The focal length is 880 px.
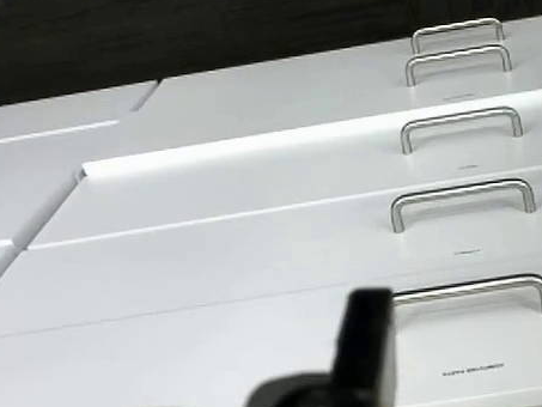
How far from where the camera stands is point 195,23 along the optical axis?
1.268 meters

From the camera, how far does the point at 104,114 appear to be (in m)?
1.112

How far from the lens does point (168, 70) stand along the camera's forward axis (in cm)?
130.8

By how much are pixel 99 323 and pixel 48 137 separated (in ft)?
1.539

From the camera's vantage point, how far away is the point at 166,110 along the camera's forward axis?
3.471 ft

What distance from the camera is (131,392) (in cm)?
57.3

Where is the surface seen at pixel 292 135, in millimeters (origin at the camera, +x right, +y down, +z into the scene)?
(23, -67, 890)

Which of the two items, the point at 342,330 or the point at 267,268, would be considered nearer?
the point at 342,330

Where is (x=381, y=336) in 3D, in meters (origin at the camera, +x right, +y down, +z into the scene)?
(0.017, 0.021, 0.136)

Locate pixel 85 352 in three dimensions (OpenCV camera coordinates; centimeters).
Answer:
(-12.0, 10.1, 63.0)

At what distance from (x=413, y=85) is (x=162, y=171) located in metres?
0.269

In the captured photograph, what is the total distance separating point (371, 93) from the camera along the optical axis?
932 mm

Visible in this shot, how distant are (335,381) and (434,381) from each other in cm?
38.8

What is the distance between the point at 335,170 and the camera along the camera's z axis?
802 mm

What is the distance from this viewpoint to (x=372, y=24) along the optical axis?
122.0 centimetres

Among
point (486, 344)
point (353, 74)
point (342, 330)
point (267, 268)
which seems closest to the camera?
point (342, 330)

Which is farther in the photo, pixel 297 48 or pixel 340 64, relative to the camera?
pixel 297 48

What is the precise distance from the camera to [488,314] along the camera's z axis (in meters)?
0.536

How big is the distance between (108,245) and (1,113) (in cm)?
50.3

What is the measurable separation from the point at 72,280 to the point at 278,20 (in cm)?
61.8

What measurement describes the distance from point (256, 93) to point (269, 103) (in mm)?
45

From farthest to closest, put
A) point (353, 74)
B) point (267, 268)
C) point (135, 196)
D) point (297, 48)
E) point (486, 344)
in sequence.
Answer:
point (297, 48) → point (353, 74) → point (135, 196) → point (267, 268) → point (486, 344)

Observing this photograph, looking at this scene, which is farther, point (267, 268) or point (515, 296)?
point (267, 268)
